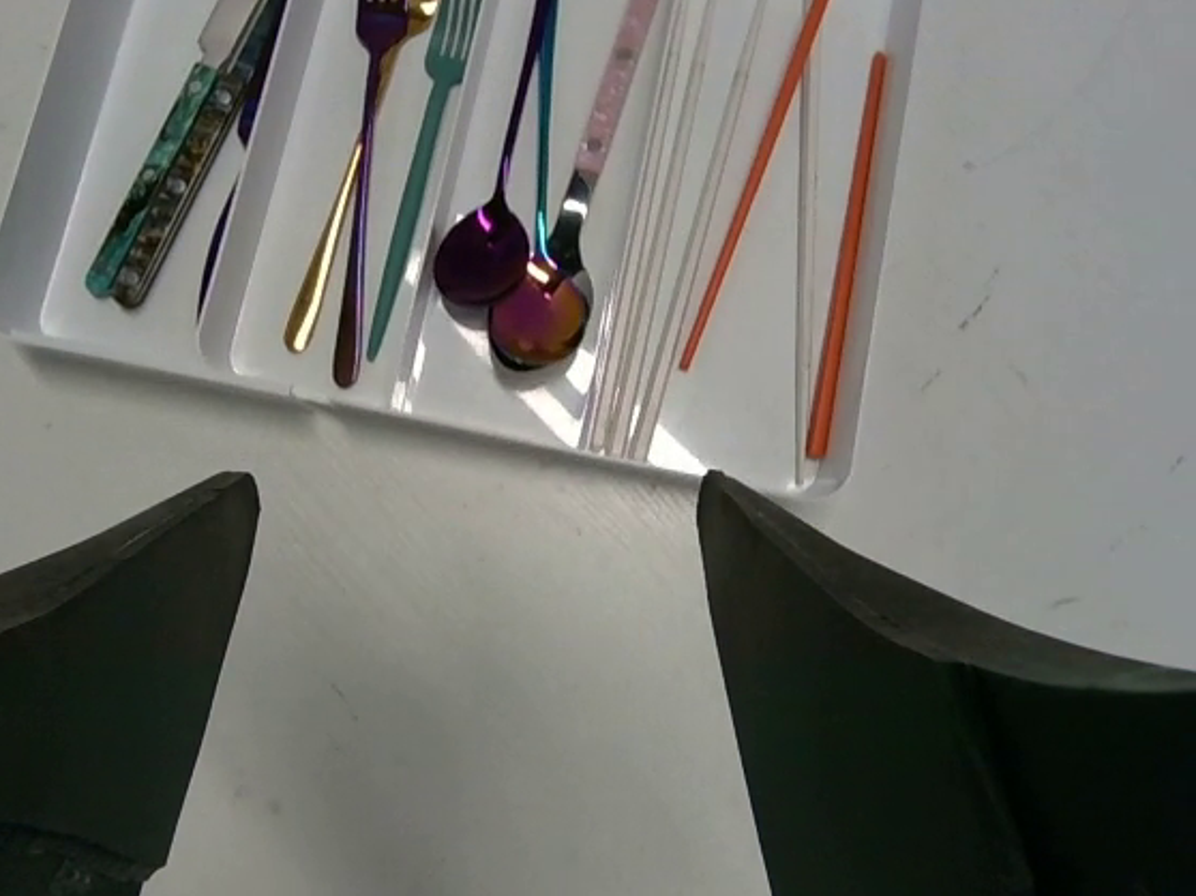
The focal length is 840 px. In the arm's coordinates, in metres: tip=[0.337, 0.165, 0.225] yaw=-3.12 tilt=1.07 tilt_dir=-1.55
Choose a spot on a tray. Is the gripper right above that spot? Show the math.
Tray: at (468, 414)
Where the gripper would land: (500, 533)
Gap right in the picture: about -0.014 m
Gap up in the picture: about 0.050 m
Picture right, in the arm's axes = (cos(yaw), sin(yaw)) = (cos(-3.12), sin(-3.12)) = (-1.000, -0.022)
Picture up, in the arm's axes = (-sin(yaw), cos(yaw)) = (0.022, -1.000)
Move = gap right * picture right + gap up * picture up = -0.014 * (-1.000, -0.022) + 0.050 * (0.022, -1.000) = (0.015, -0.050) m
Goal = tip + move = (0.337, 0.165) + (0.015, -0.050) = (0.352, 0.115) m
Length of the move = sqrt(0.015^2 + (-0.050)^2) = 0.052 m
Lined up (within 0.02 m)? 0.052 >= 0.02, so no
